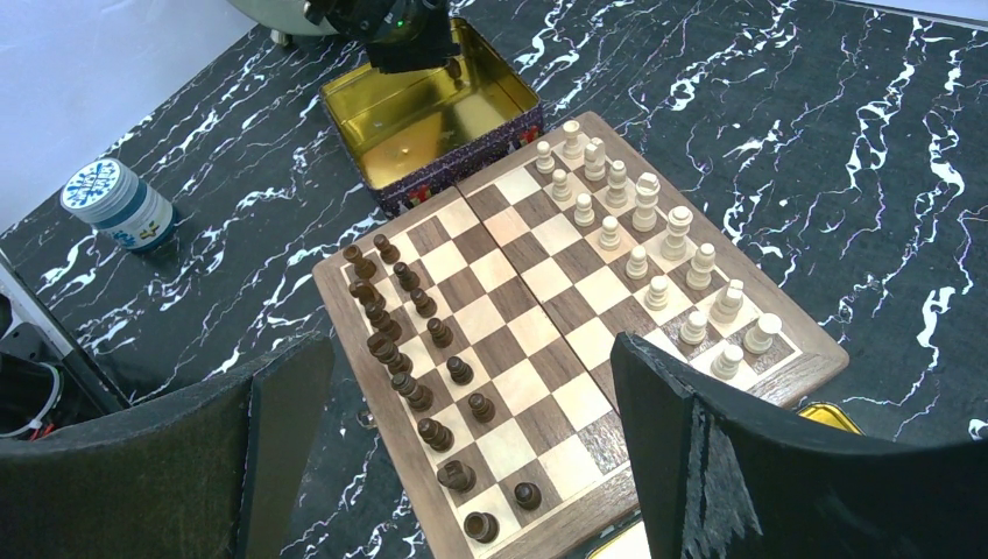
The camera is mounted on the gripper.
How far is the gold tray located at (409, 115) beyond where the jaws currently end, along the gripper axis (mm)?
Close to 388 mm.

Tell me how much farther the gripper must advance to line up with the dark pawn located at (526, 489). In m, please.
Still 0.013 m.

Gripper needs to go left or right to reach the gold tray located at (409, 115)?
The answer is left.

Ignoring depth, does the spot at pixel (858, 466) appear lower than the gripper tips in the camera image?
Yes.

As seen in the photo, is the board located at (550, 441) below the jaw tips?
Yes.

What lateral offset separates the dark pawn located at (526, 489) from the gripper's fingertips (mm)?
My estimate is 26 mm to the right.

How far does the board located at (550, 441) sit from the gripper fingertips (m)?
roughly 0.197 m

